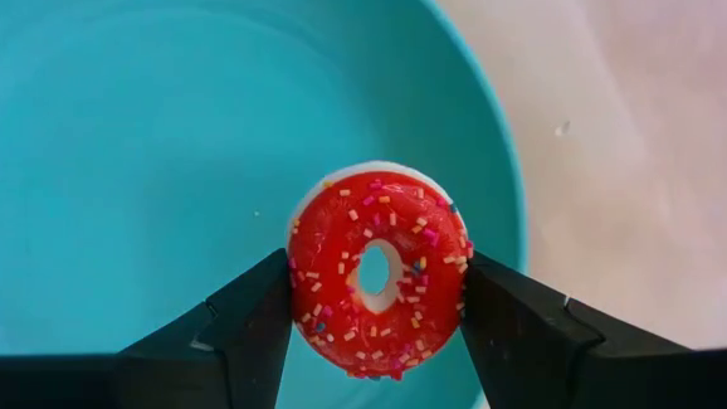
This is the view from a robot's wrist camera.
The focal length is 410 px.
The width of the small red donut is 0.039 meters.
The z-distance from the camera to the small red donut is 0.089 meters.
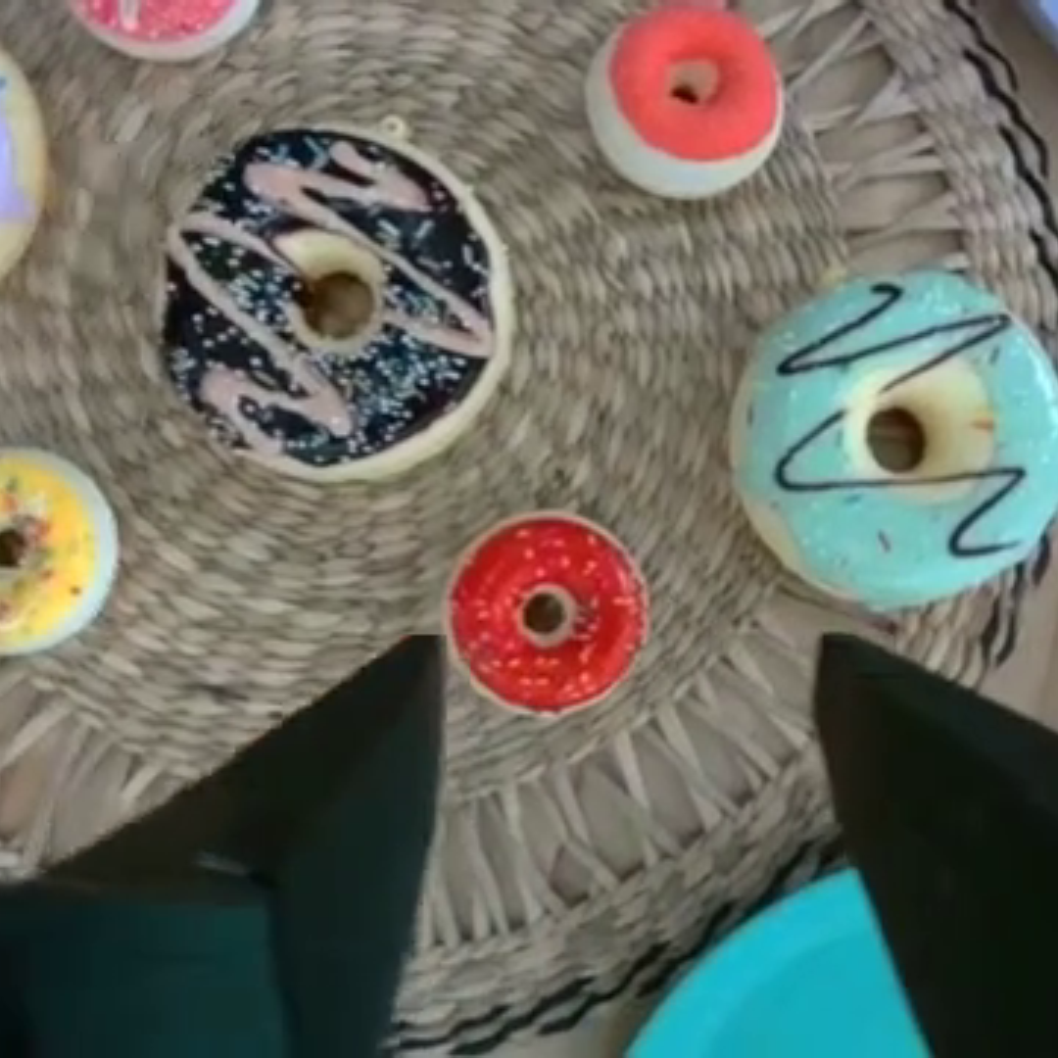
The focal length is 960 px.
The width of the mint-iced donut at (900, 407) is 0.081 meters.
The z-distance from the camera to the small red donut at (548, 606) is 0.242 meters.
